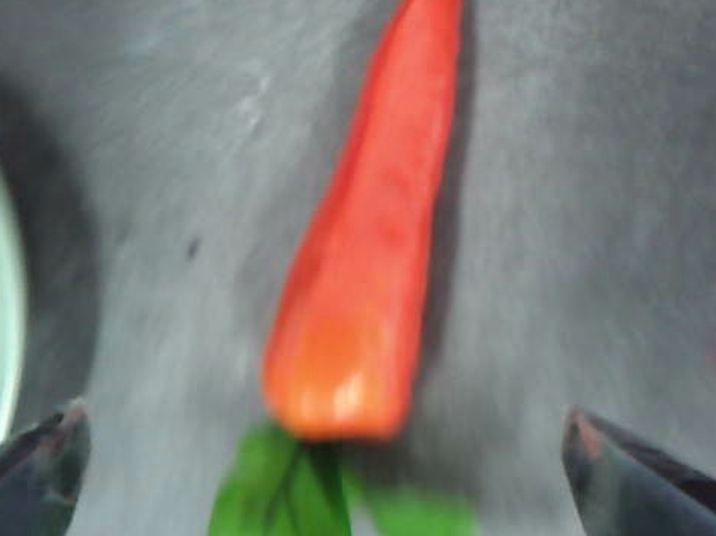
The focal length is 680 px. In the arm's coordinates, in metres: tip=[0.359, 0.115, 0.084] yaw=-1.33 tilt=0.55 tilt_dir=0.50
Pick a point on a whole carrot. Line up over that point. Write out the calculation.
Whole carrot: at (342, 347)
Going straight down, the gripper lands at: (351, 420)
Error right in the image ≈ -0.002 m
Error up in the image ≈ 0.018 m
Image right, in the arm's axes = (cos(yaw), sin(yaw)) = (cos(-1.33), sin(-1.33)) = (0.238, -0.971)
Image up, in the arm's axes = (-sin(yaw), cos(yaw)) = (0.971, 0.238)
Move = error right × image right + error up × image up = -0.002 × (0.238, -0.971) + 0.018 × (0.971, 0.238) = (0.017, 0.006) m
Target = tip + move = (0.359, 0.115) + (0.017, 0.006) = (0.376, 0.121) m
Distance to move = √(0.017² + 0.006²) = 0.018 m
Lined up to begin with (within 0.02 m)? 0.018 < 0.02, so yes
